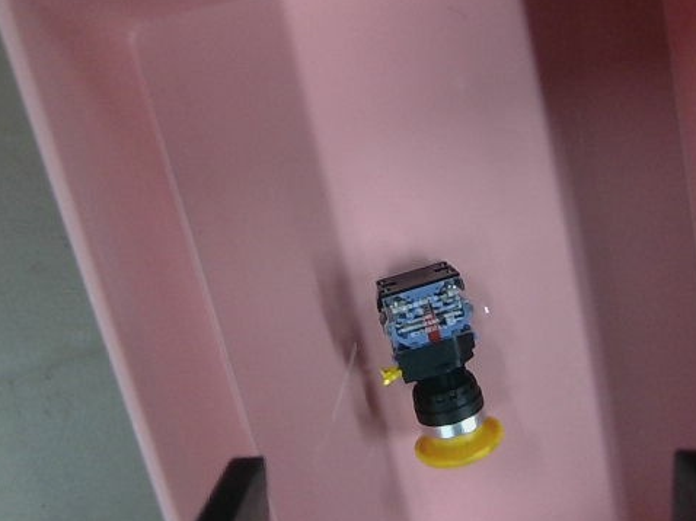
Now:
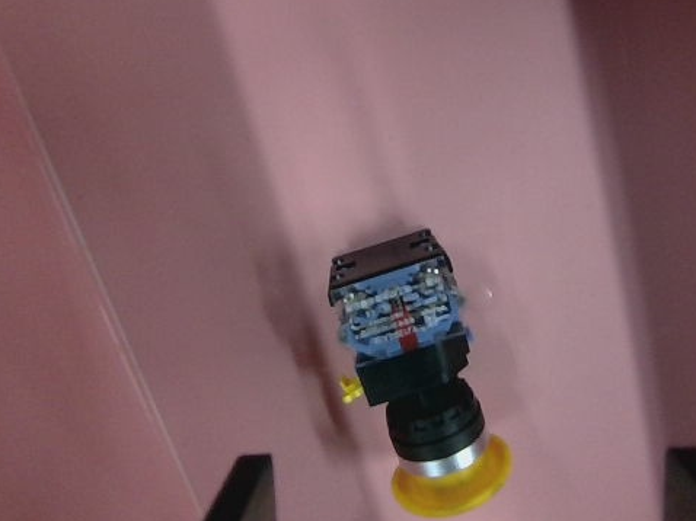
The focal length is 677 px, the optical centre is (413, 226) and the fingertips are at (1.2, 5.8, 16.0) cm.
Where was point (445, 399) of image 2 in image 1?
[457, 380]
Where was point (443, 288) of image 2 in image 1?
[459, 298]
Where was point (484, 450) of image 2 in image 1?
[483, 422]
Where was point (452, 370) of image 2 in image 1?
[463, 358]
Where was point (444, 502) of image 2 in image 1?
[454, 456]
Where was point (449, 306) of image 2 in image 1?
[463, 311]
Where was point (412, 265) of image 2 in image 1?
[438, 282]
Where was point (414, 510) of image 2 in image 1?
[430, 463]
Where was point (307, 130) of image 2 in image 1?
[364, 190]
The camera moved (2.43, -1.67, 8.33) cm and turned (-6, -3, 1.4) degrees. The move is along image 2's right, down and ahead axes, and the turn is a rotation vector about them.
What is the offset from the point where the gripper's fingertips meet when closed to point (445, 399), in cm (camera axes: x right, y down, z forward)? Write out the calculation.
Same point in image 1: (457, 380)
Lens distortion: small
With the camera's turn undone = (457, 380) rotated by (6, 3, -1.4) degrees = (495, 306)
Disparity in y = 306 - 399 = -93 px
Pixels from centre = 306 - 226 = 80 px
Depth = (focal length * move down - pixels from centre * move ahead) / disparity = (677 * (-1.67) - 80 * 8.33) / (-93) = (-1130.59 - 666.4) / (-93) = -1796.99 / (-93) = 19.3 cm
Right of the camera = (x - centre x) * depth / focal length = (445 - 413) * 19.3 / 677 = 0.9 cm
Down from the camera = (y - centre y) * depth / focal length = (399 - 226) * 19.3 / 677 = 4.9 cm
Offset = (right, down, depth) - fingertips = (0.9, 4.9, 19.3) - (1.2, 5.8, 16.0) = (-0.3, -0.9, 3.3) cm
Between the fingers? no
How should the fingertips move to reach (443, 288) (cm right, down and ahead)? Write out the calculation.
Same point in image 1: (459, 298)
Lens distortion: small
With the camera's turn undone = (459, 298) rotated by (6, 3, -1.4) degrees = (495, 225)
Disparity in y = 225 - 288 = -63 px
Pixels from centre = 225 - 226 = -1 px
Depth = (focal length * move down - pixels from centre * move ahead) / disparity = (677 * (-1.67) - (-1) * 8.33) / (-63) = (-1130.59 - (-8.33)) / (-63) = -1122.26 / (-63) = 17.8 cm
Right of the camera = (x - centre x) * depth / focal length = (443 - 413) * 17.8 / 677 = 0.8 cm
Down from the camera = (y - centre y) * depth / focal length = (288 - 226) * 17.8 / 677 = 1.6 cm
Offset = (right, down, depth) - fingertips = (0.8, 1.6, 17.8) - (1.2, 5.8, 16.0) = (-0.4, -4.2, 1.8) cm
Between the fingers? no
